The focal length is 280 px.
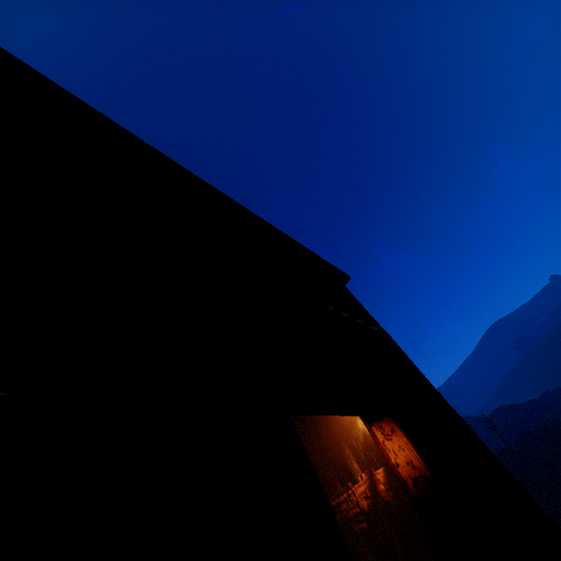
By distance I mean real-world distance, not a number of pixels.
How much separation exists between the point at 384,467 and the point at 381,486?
32cm

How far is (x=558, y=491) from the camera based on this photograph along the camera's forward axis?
17203mm

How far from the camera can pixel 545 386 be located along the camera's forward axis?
59125mm

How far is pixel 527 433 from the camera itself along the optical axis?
2517 centimetres

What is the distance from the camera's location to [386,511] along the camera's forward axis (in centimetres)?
521

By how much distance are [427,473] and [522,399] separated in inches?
3338

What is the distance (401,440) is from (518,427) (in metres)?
46.0

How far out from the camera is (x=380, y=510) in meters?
5.28

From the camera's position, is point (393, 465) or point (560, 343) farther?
point (560, 343)

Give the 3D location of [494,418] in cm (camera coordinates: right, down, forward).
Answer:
(3004, 1935, 3931)

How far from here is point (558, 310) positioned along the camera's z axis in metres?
75.8

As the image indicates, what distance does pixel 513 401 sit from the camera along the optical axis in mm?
65625

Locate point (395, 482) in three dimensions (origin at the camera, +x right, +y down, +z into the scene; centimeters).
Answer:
(216, 378, 525)

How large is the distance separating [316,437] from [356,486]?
50.1 inches

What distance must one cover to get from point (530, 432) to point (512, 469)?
7.11m

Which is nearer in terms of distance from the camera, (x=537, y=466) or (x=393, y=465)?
(x=393, y=465)

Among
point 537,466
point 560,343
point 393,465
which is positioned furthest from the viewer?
point 560,343

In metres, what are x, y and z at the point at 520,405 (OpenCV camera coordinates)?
(31.54, 16.43, 36.91)

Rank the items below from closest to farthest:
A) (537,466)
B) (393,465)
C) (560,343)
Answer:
(393,465), (537,466), (560,343)

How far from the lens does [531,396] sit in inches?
2416

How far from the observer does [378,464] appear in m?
5.57

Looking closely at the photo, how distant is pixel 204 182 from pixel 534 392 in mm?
84043
